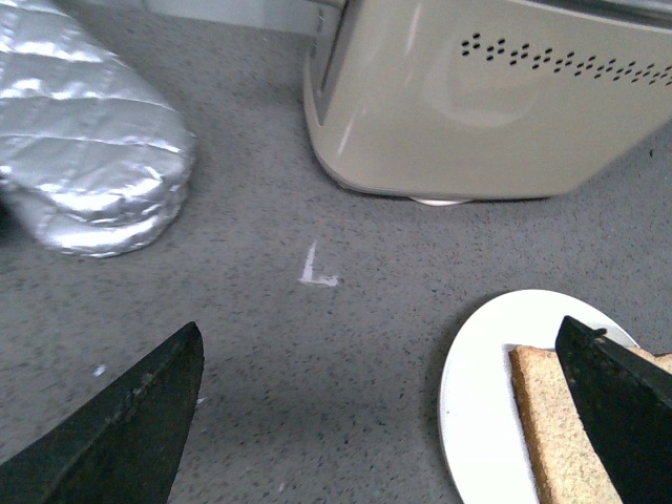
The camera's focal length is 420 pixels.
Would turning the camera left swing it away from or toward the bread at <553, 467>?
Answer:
Away from.
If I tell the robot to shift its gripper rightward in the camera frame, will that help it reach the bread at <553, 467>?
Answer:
Yes.
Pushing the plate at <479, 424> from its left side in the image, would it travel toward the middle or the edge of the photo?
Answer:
The edge.
